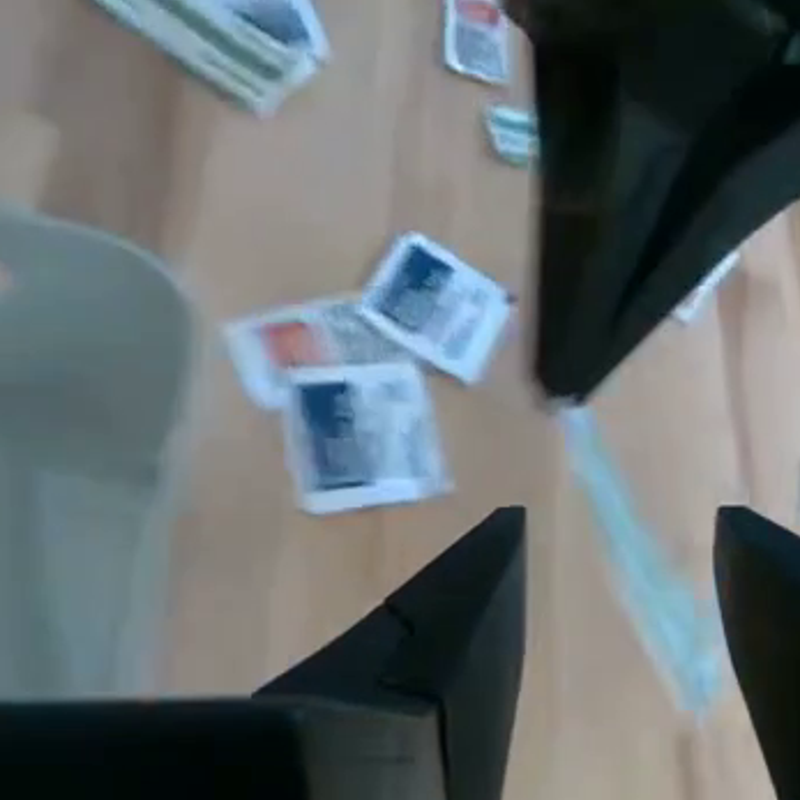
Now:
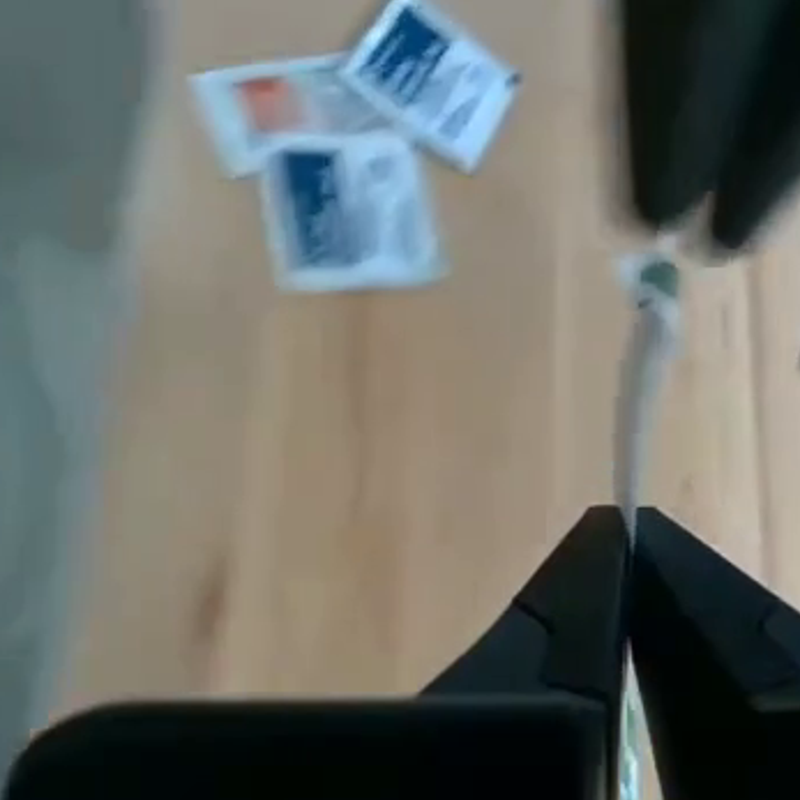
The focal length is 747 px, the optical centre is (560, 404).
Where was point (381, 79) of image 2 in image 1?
[391, 310]
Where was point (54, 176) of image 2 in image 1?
[101, 429]
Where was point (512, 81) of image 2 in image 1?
[509, 300]
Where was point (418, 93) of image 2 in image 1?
[424, 319]
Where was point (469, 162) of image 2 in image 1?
[470, 376]
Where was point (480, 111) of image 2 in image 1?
[480, 330]
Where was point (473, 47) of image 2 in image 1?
[474, 273]
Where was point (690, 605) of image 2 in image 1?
on the gripper
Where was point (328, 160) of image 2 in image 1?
[344, 387]
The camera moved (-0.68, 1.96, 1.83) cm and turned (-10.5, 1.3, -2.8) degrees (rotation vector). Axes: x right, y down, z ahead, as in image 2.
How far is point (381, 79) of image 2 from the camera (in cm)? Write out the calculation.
Same point in image 1: (391, 310)
Lens distortion: small
With the camera's turn undone = (391, 310) rotated by (10.5, -1.3, 2.8) degrees = (374, 156)
Disparity in y = 156 - 79 = 77 px
Pixels from centre = 156 - 404 = -248 px
Depth = (focal length * move down - pixels from centre * move ahead) / disparity = (747 * 1.96 - (-248) * 1.83) / 77 = (1464.12 - (-453.84)) / 77 = 1917.96 / 77 = 24.9 cm
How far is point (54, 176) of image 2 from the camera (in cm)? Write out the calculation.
Same point in image 1: (101, 429)
Lens distortion: small
With the camera's turn undone = (101, 429) rotated by (10.5, -1.3, 2.8) degrees = (73, 267)
Disparity in y = 267 - 176 = 91 px
Pixels from centre = 267 - 404 = -137 px
Depth = (focal length * move down - pixels from centre * move ahead) / disparity = (747 * 1.96 - (-137) * 1.83) / 91 = (1464.12 - (-250.71)) / 91 = 1714.83 / 91 = 18.8 cm
